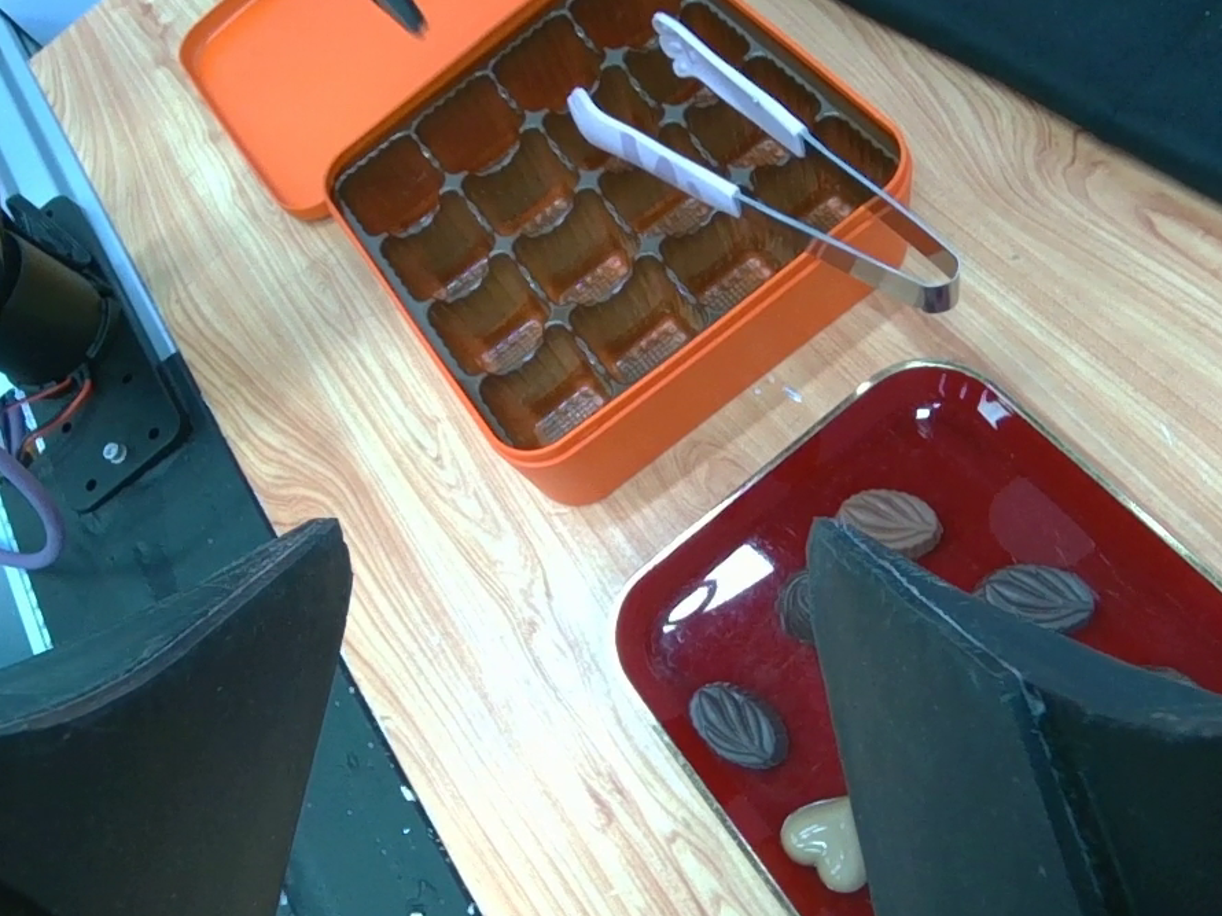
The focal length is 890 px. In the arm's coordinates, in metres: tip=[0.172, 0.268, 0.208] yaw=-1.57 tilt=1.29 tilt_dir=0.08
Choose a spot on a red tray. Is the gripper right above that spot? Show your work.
Red tray: at (926, 436)
Going straight down, the gripper lands at: (720, 682)
Offset right in the image: about 0.080 m
Offset up in the image: about 0.087 m
Image right, in the arm's axes = (cos(yaw), sin(yaw)) = (cos(-1.57), sin(-1.57)) = (0.001, -1.000)
Image up, in the arm's axes = (-sin(yaw), cos(yaw)) = (1.000, 0.001)
Move = offset right * image right + offset up * image up = 0.080 * (0.001, -1.000) + 0.087 * (1.000, 0.001) = (0.087, -0.080) m
Target = tip + move = (0.172, 0.268) + (0.087, -0.080) = (0.259, 0.188) m
Distance to move = sqrt(0.087^2 + (-0.080)^2) = 0.118 m
Lined up (within 0.02 m)? 0.118 >= 0.02, so no
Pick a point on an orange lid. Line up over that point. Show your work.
Orange lid: at (304, 62)
Going straight down, the gripper lands at: (720, 682)
Offset right in the image: about -0.213 m
Offset up in the image: about 0.348 m
Image right, in the arm's axes = (cos(yaw), sin(yaw)) = (cos(-1.57), sin(-1.57)) = (0.001, -1.000)
Image up, in the arm's axes = (-sin(yaw), cos(yaw)) = (1.000, 0.001)
Move = offset right * image right + offset up * image up = -0.213 * (0.001, -1.000) + 0.348 * (1.000, 0.001) = (0.348, 0.213) m
Target = tip + move = (0.172, 0.268) + (0.348, 0.213) = (0.520, 0.481) m
Distance to move = sqrt(0.348^2 + 0.213^2) = 0.408 m
Lined up before moving (within 0.02 m)? 0.408 >= 0.02, so no
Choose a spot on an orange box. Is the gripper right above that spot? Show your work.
Orange box: at (608, 305)
Going straight down, the gripper lands at: (720, 682)
Offset right in the image: about -0.031 m
Offset up in the image: about 0.140 m
Image right, in the arm's axes = (cos(yaw), sin(yaw)) = (cos(-1.57), sin(-1.57)) = (0.001, -1.000)
Image up, in the arm's axes = (-sin(yaw), cos(yaw)) = (1.000, 0.001)
Move = offset right * image right + offset up * image up = -0.031 * (0.001, -1.000) + 0.140 * (1.000, 0.001) = (0.140, 0.031) m
Target = tip + move = (0.172, 0.268) + (0.140, 0.031) = (0.312, 0.299) m
Distance to move = sqrt(0.140^2 + 0.031^2) = 0.143 m
Lined up (within 0.02 m)? 0.143 >= 0.02, so no
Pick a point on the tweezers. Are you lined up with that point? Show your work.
Tweezers: at (786, 127)
Going straight down, the gripper lands at: (720, 682)
Offset right in the image: about 0.043 m
Offset up in the image: about 0.190 m
Image right, in the arm's axes = (cos(yaw), sin(yaw)) = (cos(-1.57), sin(-1.57)) = (0.001, -1.000)
Image up, in the arm's axes = (-sin(yaw), cos(yaw)) = (1.000, 0.001)
Move = offset right * image right + offset up * image up = 0.043 * (0.001, -1.000) + 0.190 * (1.000, 0.001) = (0.190, -0.043) m
Target = tip + move = (0.172, 0.268) + (0.190, -0.043) = (0.362, 0.225) m
Distance to move = sqrt(0.190^2 + (-0.043)^2) = 0.195 m
Lined up (within 0.02 m)? 0.195 >= 0.02, so no
